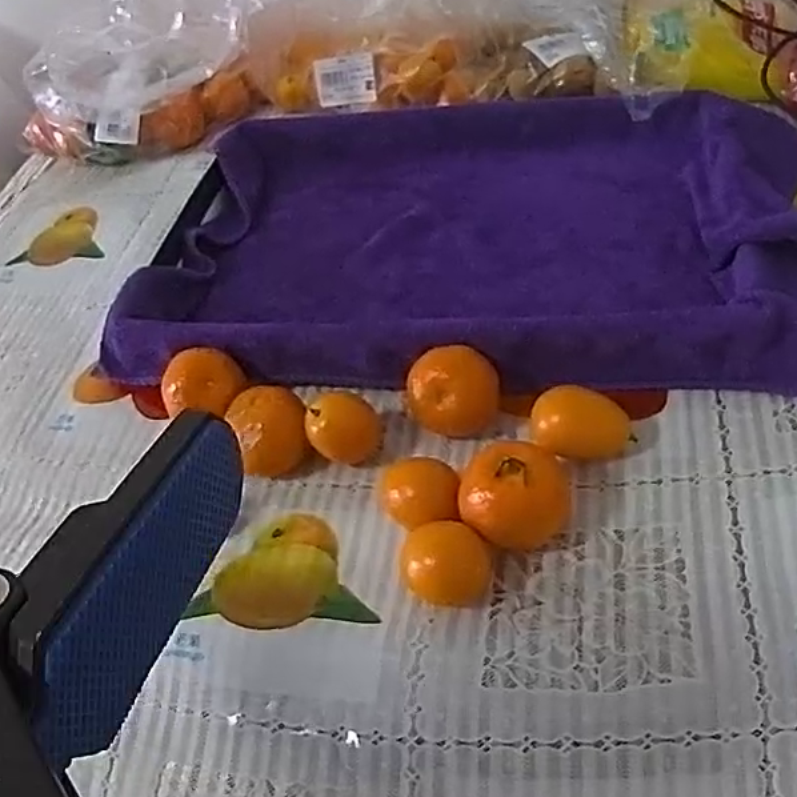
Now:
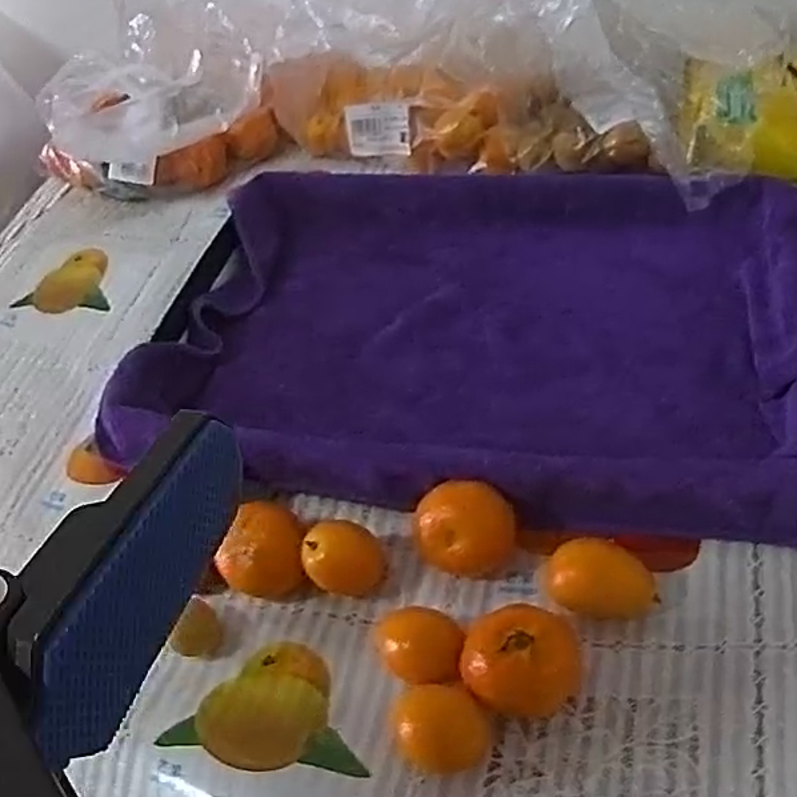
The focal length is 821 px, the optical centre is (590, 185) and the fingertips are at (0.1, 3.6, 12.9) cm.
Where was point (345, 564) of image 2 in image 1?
[346, 430]
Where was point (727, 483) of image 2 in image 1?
[685, 330]
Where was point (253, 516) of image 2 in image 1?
[258, 396]
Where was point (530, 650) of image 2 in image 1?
[523, 475]
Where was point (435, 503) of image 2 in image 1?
[424, 367]
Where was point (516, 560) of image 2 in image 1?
[500, 422]
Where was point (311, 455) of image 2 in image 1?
[307, 339]
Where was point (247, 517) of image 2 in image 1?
[252, 397]
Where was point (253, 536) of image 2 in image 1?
[259, 413]
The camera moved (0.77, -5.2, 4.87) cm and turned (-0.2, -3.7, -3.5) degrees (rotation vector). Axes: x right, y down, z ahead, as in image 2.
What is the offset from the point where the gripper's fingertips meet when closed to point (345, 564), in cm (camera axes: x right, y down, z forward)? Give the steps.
Match in image 1: (346, 430)
Lens distortion: too large to triangulate
Depth ~ 28.8 cm
Right of the camera ~ -9.6 cm
Down from the camera ~ 14.9 cm
From the fingertips = (right, down, depth) - fingertips = (-9.6, 14.9, 28.8) - (0.1, 3.6, 12.9) = (-9.7, 11.3, 15.9) cm
Between the fingers? no
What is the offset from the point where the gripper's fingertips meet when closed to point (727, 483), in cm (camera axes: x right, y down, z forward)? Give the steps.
Match in image 1: (685, 330)
Lens distortion: too large to triangulate
Depth ~ 30.6 cm
Right of the camera ~ 5.4 cm
Down from the camera ~ 11.7 cm
From the fingertips = (right, down, depth) - fingertips = (5.4, 11.7, 30.6) - (0.1, 3.6, 12.9) = (5.3, 8.1, 17.7) cm
Between the fingers? no
